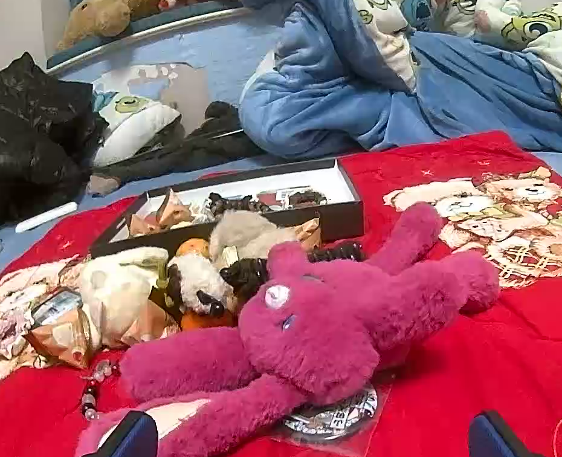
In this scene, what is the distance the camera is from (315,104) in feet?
2.55

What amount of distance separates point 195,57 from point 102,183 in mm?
576

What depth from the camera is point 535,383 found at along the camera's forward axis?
6.03 inches

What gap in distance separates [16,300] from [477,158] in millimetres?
749

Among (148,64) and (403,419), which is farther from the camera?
(148,64)

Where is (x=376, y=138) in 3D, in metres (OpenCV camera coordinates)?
(0.203, -0.202, 0.780)

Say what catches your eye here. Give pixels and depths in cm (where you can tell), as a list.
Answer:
- red blanket [556, 379]: 15.0 cm
- shallow black box [351, 192]
- round silver packet [333, 410]: 17.0 cm
- cream plush [121, 283]: 26.6 cm
- magenta plush bunny [315, 331]: 16.7 cm

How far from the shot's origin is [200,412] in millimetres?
156

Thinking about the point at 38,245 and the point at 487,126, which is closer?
the point at 38,245

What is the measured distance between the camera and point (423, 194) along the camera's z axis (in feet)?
1.51

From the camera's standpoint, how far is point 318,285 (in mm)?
189

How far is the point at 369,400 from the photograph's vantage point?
17.3cm

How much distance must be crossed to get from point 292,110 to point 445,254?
554mm

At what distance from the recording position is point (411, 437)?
147mm

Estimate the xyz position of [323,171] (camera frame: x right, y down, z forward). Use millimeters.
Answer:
(64, -88, 568)

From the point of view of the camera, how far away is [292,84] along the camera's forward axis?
792 millimetres

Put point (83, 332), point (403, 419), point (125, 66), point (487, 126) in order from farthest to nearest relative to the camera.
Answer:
point (125, 66) > point (487, 126) > point (83, 332) > point (403, 419)

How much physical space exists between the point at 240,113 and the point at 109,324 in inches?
27.22
